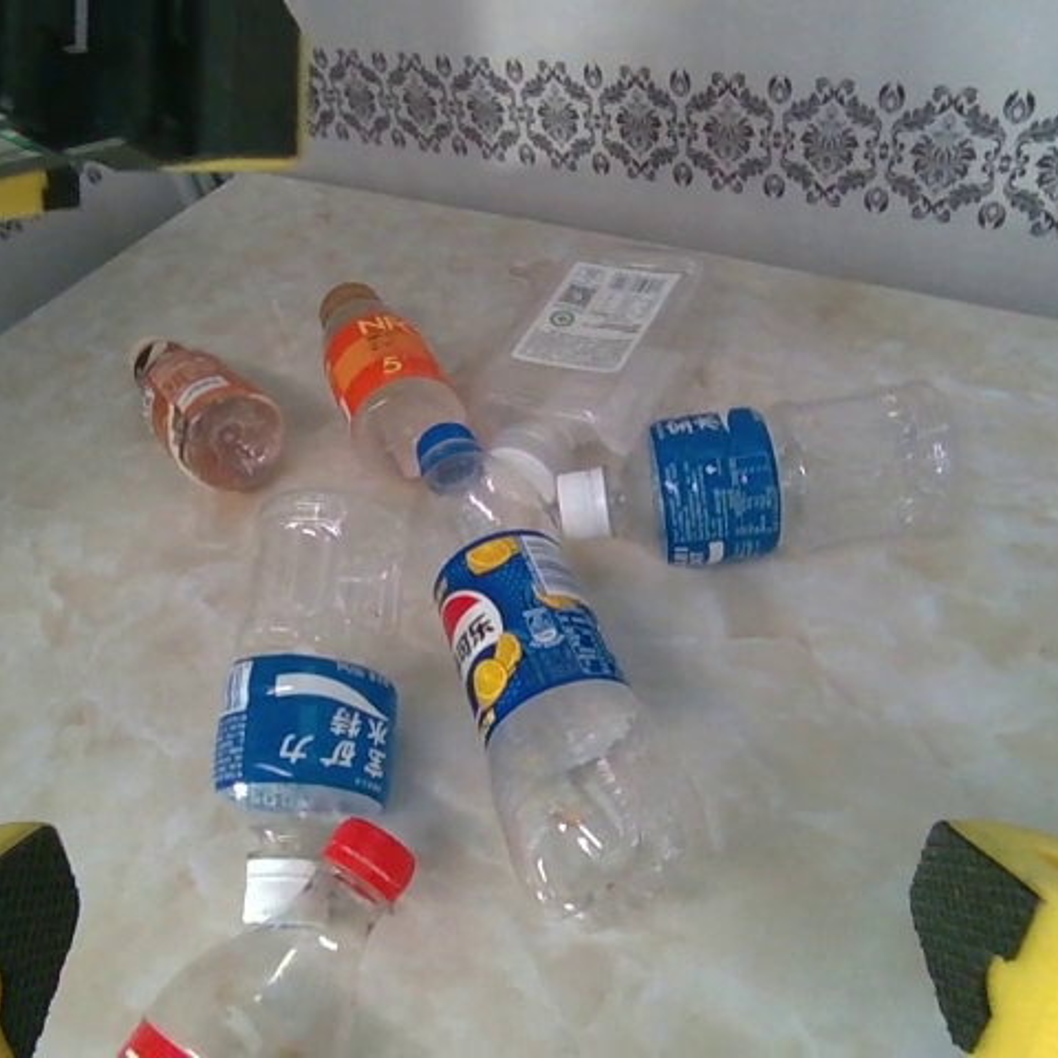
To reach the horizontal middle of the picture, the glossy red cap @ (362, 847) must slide right.
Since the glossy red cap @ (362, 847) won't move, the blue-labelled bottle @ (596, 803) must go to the left in the image to meet it.
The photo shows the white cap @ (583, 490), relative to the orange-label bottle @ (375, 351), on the right.
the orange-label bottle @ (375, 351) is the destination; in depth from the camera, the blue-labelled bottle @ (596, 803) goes farther
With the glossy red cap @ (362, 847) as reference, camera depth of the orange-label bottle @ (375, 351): farther.
